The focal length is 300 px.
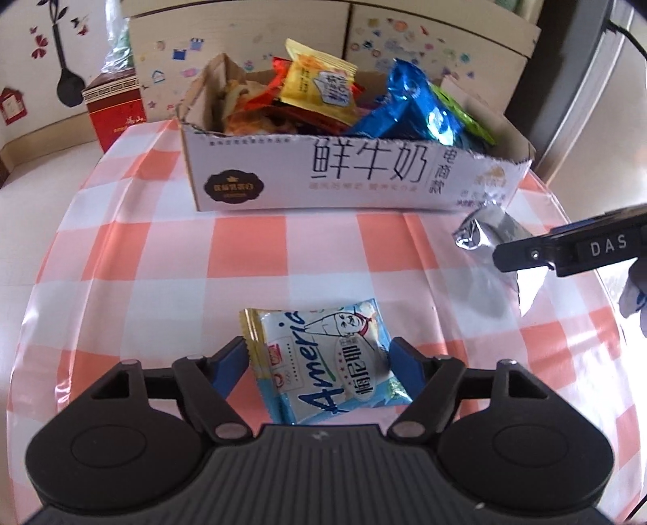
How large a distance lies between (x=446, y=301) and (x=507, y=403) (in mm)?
139

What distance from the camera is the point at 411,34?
10.49 inches

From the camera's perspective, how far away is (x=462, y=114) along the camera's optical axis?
229 mm

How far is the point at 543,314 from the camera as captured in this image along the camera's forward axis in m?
0.196

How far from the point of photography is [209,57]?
27.5 cm

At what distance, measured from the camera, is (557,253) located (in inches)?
4.50

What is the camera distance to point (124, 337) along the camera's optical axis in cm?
16.0

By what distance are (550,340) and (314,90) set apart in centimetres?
26.4

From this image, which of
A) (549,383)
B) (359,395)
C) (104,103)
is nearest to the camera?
(359,395)

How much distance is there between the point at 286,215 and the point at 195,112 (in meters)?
0.105

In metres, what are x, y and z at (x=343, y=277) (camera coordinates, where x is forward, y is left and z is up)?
(0.200, -0.015, -0.004)

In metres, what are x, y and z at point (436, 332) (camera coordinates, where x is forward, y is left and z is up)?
(0.182, -0.075, -0.040)

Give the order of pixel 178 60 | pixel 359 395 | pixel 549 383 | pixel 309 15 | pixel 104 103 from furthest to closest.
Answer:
pixel 104 103
pixel 178 60
pixel 309 15
pixel 549 383
pixel 359 395

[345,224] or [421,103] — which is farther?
[345,224]

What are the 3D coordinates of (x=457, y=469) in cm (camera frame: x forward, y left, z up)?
(4.5, -2.7, -3.9)

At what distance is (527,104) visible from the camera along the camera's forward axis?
374mm

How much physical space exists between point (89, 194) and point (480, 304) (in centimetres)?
36.0

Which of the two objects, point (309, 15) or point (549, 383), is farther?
point (309, 15)

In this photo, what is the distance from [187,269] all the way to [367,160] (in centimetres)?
14.3

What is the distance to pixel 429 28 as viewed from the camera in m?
0.257

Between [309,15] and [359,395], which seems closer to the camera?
[359,395]

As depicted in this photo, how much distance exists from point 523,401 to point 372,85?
36.6 cm

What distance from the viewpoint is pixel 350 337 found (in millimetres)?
141
